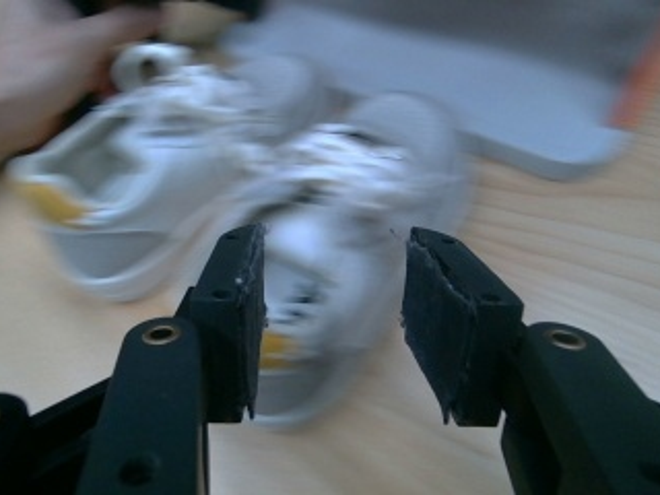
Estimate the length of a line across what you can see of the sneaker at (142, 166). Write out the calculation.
Actual size ≈ 13.0 cm
Opposite edges: (56, 253), (247, 61)
Size in pixels = √((247 − 56)² + (253 − 61)²) = 271 px
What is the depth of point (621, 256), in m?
0.183
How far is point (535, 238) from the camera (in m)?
0.194
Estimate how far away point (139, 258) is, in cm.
19.3
